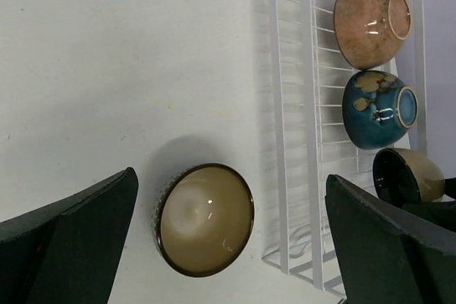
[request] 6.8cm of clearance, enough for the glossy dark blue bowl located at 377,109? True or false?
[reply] false
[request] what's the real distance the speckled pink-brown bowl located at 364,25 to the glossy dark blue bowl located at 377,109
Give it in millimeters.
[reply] Straight line: 115mm.
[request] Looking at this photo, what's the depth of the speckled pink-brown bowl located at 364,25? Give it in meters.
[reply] 0.442m from the camera.
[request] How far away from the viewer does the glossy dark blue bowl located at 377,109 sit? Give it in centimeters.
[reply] The glossy dark blue bowl located at 377,109 sits about 44.6cm away.
